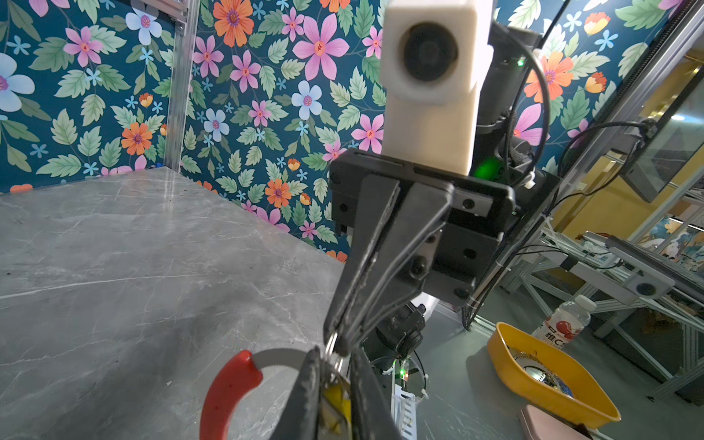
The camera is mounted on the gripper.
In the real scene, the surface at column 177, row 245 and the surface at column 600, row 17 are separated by 0.939 meters, point to point.
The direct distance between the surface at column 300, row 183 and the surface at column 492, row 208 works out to 0.652 meters.
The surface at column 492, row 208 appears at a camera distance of 0.131 meters.
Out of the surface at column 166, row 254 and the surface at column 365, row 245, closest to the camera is the surface at column 365, row 245.
